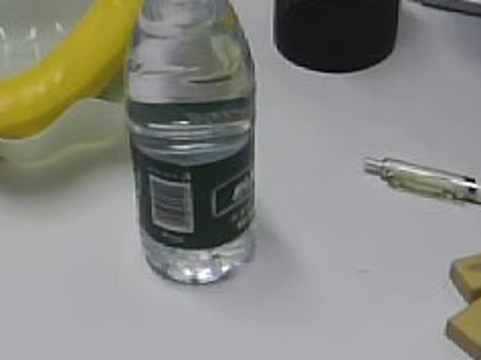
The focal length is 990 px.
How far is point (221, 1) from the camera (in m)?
0.406
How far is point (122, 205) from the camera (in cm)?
53.5
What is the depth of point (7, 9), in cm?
64.5
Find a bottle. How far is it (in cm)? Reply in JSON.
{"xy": [193, 106], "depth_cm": 41.9}
